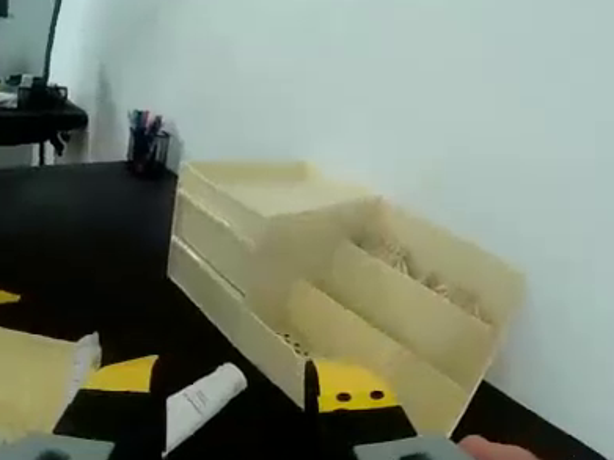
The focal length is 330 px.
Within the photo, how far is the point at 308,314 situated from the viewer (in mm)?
336

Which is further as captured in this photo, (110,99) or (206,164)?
(110,99)

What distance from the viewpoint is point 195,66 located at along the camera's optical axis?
0.62m

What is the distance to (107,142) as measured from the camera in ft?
3.19

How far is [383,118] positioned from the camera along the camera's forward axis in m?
0.41

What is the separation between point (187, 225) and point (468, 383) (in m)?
0.32

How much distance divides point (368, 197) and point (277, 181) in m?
0.11

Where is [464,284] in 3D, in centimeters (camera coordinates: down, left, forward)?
(6.4, -18.4, 35.2)

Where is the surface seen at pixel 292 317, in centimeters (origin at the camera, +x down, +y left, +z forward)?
(9.5, 1.3, 35.1)

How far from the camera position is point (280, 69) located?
491 millimetres

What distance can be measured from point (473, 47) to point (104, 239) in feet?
1.78

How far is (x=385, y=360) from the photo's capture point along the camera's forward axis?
0.899 feet

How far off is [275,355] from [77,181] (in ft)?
1.73

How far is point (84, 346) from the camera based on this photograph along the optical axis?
0.22 metres

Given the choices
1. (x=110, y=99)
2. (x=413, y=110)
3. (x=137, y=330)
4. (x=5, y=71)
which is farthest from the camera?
(x=5, y=71)

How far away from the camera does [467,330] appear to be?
0.30 meters

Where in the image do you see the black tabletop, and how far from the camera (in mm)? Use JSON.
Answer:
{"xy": [55, 240], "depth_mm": 352}

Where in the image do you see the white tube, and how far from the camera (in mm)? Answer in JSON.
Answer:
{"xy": [203, 402], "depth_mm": 223}

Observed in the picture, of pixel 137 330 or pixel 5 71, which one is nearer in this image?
pixel 137 330
